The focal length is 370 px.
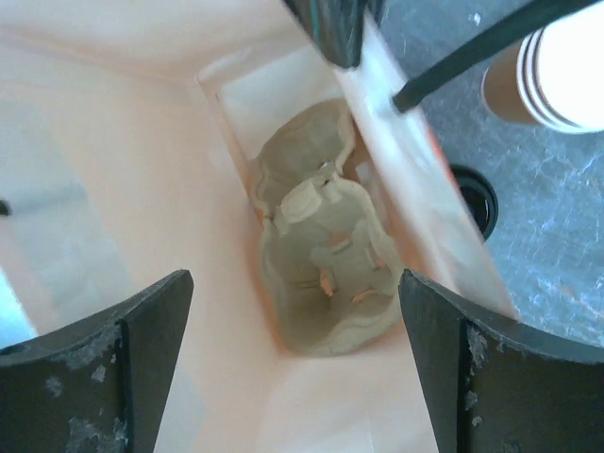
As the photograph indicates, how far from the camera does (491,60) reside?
12.88 inches

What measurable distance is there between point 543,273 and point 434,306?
0.32 metres

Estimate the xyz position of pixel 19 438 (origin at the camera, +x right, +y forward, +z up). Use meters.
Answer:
(-0.047, 0.061, -0.035)

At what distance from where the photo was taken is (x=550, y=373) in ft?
0.20

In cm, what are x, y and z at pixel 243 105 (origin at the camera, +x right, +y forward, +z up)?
(-4.8, 31.6, 10.5)

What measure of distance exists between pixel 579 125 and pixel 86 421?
11.31 inches

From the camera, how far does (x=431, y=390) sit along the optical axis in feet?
0.38

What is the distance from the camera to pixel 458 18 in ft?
1.06

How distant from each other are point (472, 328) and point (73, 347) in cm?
9.0

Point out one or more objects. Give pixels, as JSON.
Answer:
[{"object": "pulp cup carrier", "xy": [326, 275]}]

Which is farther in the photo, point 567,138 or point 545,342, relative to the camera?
point 567,138

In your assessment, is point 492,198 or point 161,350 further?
point 492,198

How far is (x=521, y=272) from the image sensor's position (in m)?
0.36

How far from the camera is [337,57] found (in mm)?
95

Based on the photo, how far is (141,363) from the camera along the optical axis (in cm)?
10.2

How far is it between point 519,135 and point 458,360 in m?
0.32

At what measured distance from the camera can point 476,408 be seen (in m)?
0.09

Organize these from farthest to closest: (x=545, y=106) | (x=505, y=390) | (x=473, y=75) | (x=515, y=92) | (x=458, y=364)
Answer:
(x=473, y=75) → (x=515, y=92) → (x=545, y=106) → (x=458, y=364) → (x=505, y=390)
